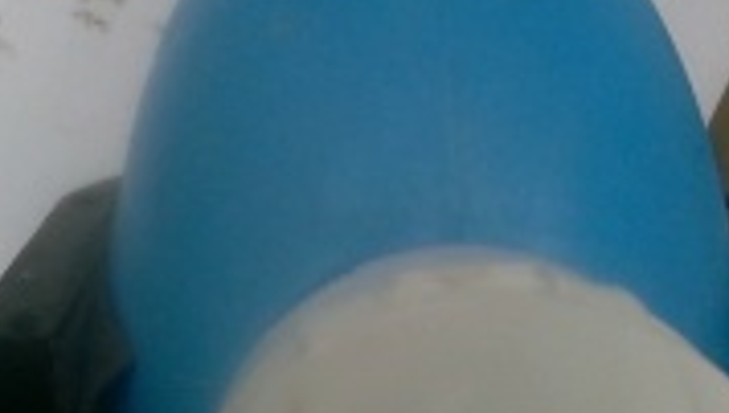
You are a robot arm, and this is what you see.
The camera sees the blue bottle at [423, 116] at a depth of 7.7 centimeters.
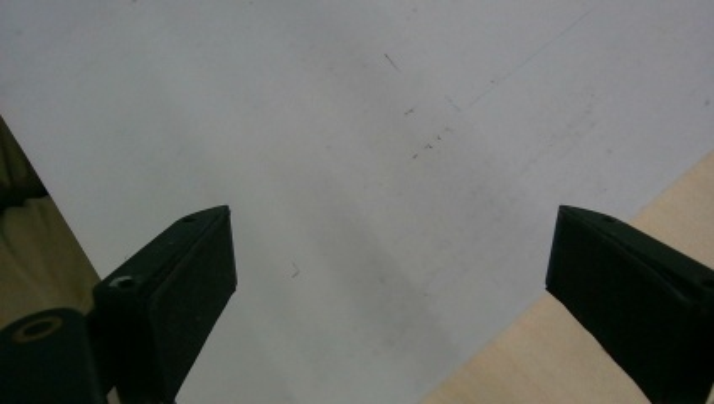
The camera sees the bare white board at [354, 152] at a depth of 24.0 centimeters.
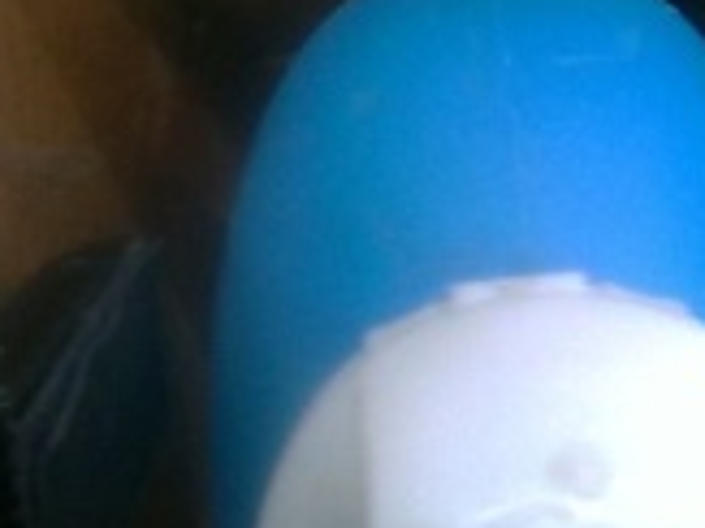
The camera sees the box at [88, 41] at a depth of 12.5 centimeters.
